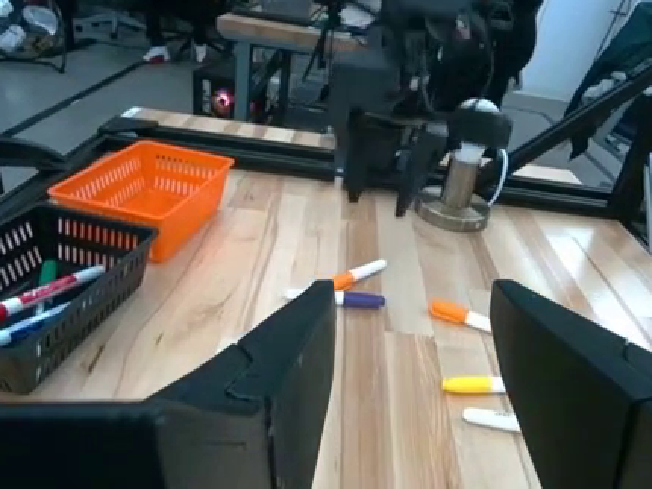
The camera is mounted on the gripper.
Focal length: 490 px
[request] Which direction, as seen by the camera, would carry the white-capped marker at column 485, row 418 away from the purple-capped marker at column 358, row 299 rather than toward it: left or right?
[reply] right
[request] If the photo were rotated 90 degrees clockwise, which would be further left: the purple-capped marker at column 358, row 299 or the white-capped marker at column 485, row 418?
[reply] the white-capped marker
[request] With y measured upward from the image's bottom edge, is the y of the white-capped marker at column 485, row 418 less than the y of the purple-capped marker at column 358, row 299?
[reply] yes
[request] If the camera had to face the white-capped marker at column 485, row 418 squarely, which way would it rotate, left or right?
[reply] right
[request] Taking horizontal pixel position as a number rising toward the right, does the yellow marker at column 476, row 383 score lower than the purple-capped marker at column 358, row 299?
[reply] no
